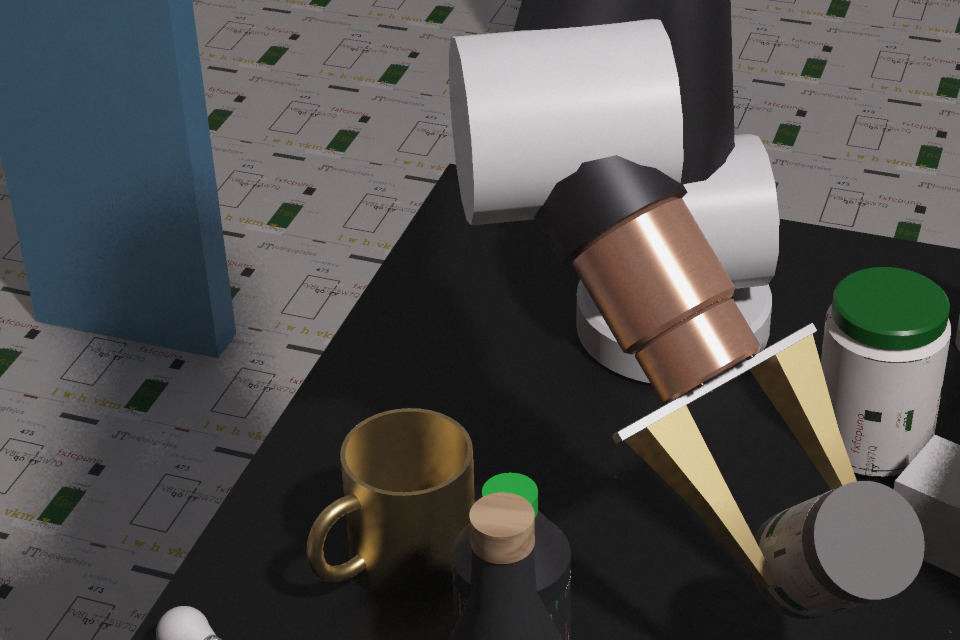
> Give me the depth of the mug located at <400, 524>.
Around 108 cm.
> I need to know if the jar located at <885, 365> is closer than 80 cm to the camera. (Y/N)
N.
> Please report the distance between the lens and point <103, 270>.
Around 259 cm.
> Which one's further back, point <506, 427> or the bottle located at <840, 550>?
Point <506, 427>.
> what is distance of point <865, 283> to the camera
Around 117 cm.
> From the camera, how far is point <58, 140>?
Around 248 cm.
> Quick sanity check: point <287, 248> more than 640 cm out from the camera? (Y/N)
N.
